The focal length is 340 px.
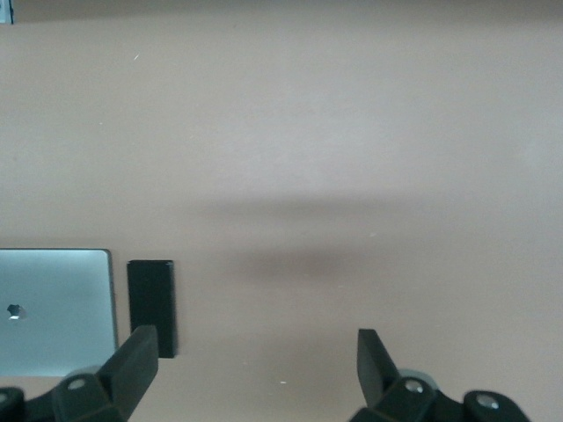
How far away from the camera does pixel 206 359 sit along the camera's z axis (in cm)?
54.8

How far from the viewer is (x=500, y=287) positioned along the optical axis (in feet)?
1.67

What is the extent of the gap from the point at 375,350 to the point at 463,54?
0.49m

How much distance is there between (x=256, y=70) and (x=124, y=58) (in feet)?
0.64

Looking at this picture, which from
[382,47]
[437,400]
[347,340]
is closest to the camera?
[437,400]

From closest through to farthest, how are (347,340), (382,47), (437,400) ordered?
1. (437,400)
2. (382,47)
3. (347,340)

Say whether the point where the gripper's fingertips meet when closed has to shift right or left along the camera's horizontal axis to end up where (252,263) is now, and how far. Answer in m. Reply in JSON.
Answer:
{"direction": "left", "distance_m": 0.038}

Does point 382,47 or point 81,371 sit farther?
point 81,371

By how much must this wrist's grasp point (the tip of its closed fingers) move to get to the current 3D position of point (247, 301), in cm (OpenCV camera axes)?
(-4.6, 8.1, 36.9)

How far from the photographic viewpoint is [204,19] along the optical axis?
1.588 ft

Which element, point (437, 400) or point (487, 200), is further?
point (487, 200)

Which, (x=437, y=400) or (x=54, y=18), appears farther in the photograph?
(x=54, y=18)

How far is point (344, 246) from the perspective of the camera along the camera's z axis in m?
0.51

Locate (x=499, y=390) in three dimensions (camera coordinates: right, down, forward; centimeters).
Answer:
(33.9, 28.1, 53.0)

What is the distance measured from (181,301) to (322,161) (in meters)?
0.31

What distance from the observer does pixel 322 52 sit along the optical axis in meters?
0.48

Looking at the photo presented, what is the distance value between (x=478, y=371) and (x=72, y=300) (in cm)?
65.1

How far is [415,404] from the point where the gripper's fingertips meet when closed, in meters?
0.08

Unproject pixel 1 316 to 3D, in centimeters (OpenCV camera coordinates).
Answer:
(-45.9, 16.9, 54.8)

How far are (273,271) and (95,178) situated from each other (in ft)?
1.01

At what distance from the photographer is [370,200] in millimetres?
504

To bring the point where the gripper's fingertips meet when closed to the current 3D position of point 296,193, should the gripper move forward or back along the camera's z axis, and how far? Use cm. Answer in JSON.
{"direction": "forward", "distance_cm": 34.4}

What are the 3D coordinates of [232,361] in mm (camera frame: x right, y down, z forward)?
(-82, 241, 546)

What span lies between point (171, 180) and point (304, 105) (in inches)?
8.96

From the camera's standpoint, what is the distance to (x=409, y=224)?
0.51 metres

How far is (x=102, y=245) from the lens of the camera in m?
0.53

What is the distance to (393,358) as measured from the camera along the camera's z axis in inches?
20.95
